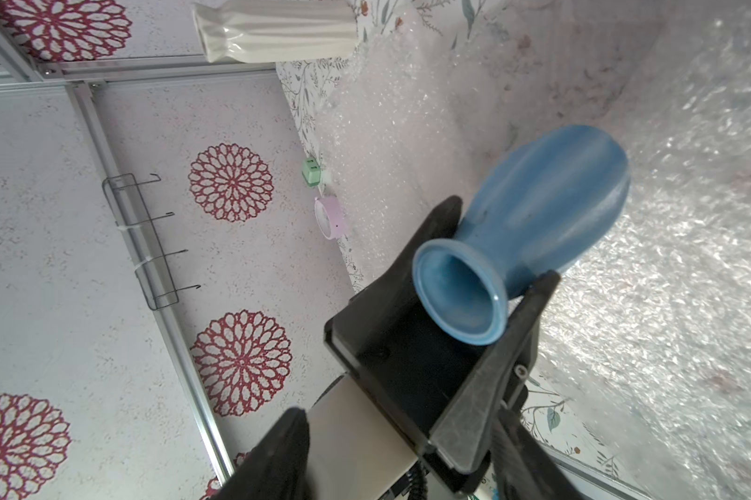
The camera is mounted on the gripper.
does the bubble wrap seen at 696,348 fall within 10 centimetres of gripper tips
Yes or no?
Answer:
no
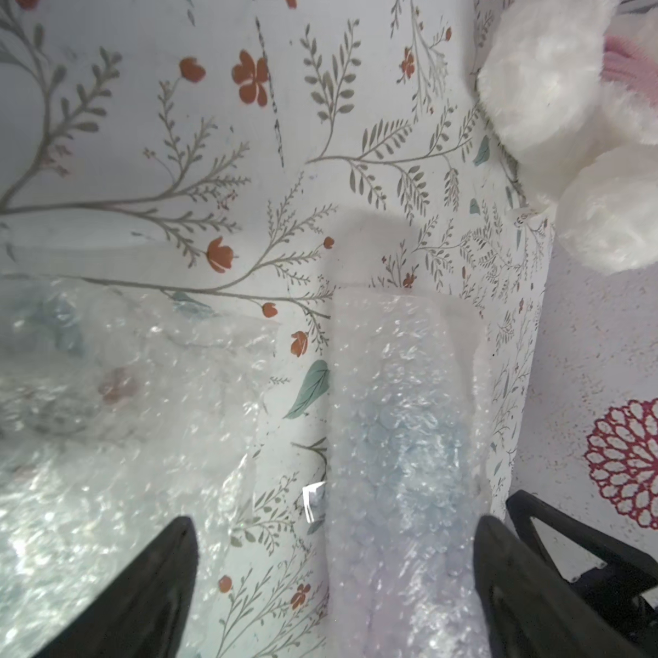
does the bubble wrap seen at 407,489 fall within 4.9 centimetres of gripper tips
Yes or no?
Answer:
no
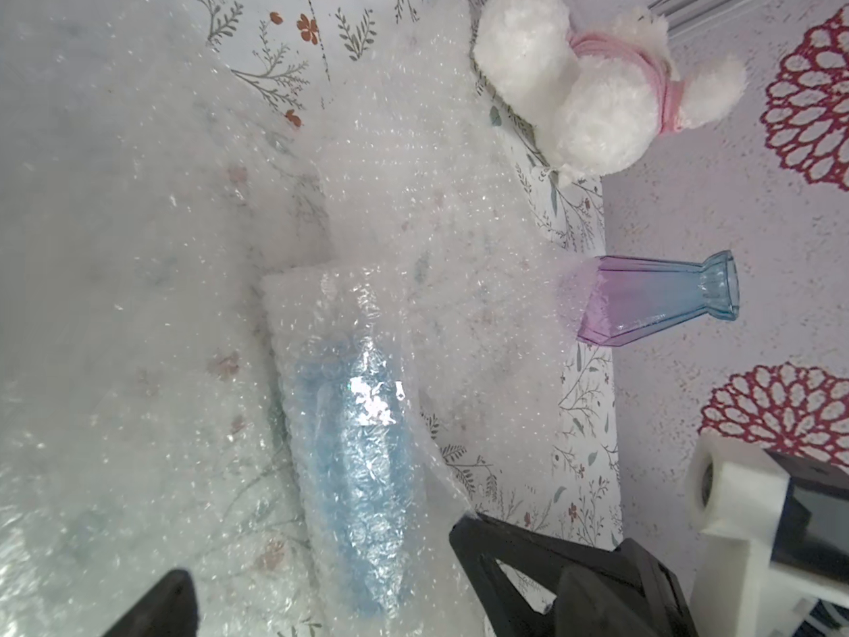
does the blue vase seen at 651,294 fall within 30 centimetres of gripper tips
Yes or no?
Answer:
no
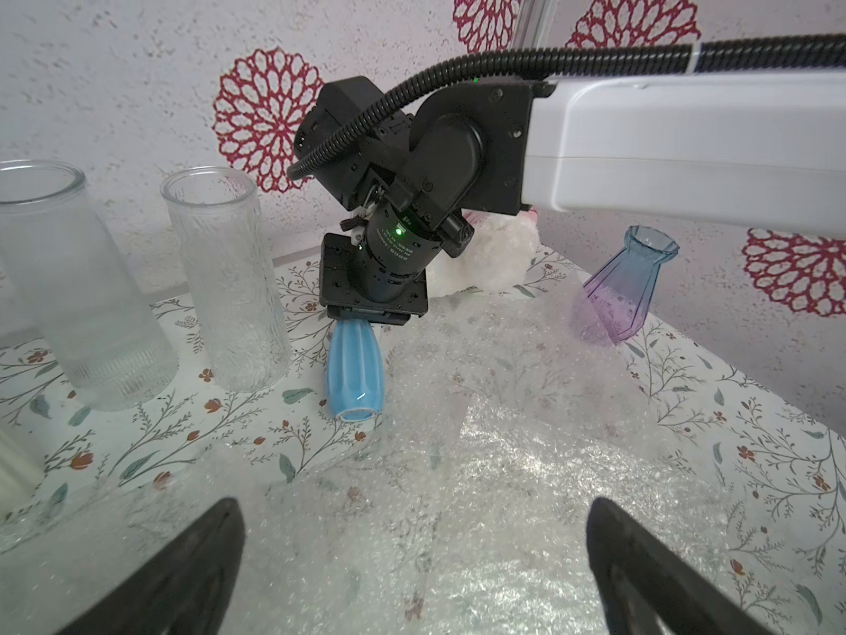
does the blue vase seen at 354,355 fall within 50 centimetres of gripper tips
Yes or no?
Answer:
yes
